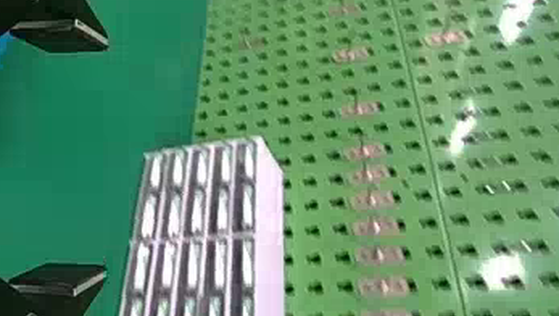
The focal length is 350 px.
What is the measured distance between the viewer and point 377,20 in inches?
32.63

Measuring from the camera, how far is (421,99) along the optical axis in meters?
0.707

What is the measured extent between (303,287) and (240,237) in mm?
173

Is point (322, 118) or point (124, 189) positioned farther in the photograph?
point (322, 118)

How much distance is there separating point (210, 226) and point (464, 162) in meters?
0.458

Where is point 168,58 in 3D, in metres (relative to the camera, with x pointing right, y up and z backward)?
(-0.243, 0.216, -0.748)

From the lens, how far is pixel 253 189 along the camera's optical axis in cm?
53.2

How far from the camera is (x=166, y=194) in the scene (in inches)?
22.51

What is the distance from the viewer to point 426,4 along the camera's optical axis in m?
0.812

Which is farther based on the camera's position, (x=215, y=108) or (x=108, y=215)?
(x=215, y=108)

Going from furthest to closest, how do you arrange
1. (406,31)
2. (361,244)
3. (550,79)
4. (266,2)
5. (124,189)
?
(266,2) > (406,31) > (550,79) > (361,244) > (124,189)

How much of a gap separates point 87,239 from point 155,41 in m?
0.425

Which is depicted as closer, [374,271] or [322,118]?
[374,271]

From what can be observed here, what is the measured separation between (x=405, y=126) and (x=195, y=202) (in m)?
0.430

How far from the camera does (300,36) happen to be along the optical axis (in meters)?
0.879

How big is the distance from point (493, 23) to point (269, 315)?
0.732 metres

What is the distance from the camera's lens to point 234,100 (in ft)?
2.719

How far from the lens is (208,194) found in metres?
0.550

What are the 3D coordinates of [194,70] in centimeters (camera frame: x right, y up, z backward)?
(-21.6, 22.2, -86.9)

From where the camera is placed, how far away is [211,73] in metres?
0.888

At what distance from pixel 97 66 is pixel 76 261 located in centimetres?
29.2

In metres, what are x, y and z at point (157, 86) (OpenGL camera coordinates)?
(-0.248, 0.145, -0.692)

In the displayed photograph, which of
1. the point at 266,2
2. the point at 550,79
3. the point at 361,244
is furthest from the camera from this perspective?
the point at 266,2
